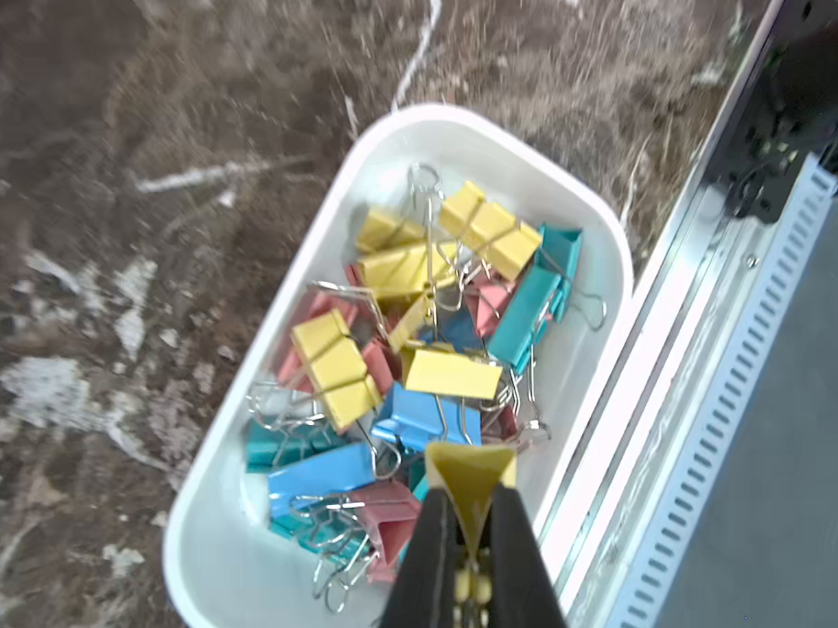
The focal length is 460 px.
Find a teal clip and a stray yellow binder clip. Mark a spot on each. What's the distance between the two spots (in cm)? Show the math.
Teal clip: at (516, 336), depth ≈ 23.6 cm
Stray yellow binder clip: at (497, 237), depth ≈ 22.8 cm
Gap across the image ≈ 4.8 cm
Depth gap = 23.6 - 22.8 = 0.8 cm
Total distance = sqrt(gap across the image^2 + depth gap^2) = sqrt(4.8^2 + 0.8^2) = 4.9 cm
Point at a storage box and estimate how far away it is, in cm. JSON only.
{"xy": [237, 574], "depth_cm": 21.6}
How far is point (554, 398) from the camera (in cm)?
25.7
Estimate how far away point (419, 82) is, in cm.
27.8
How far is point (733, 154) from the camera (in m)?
0.339
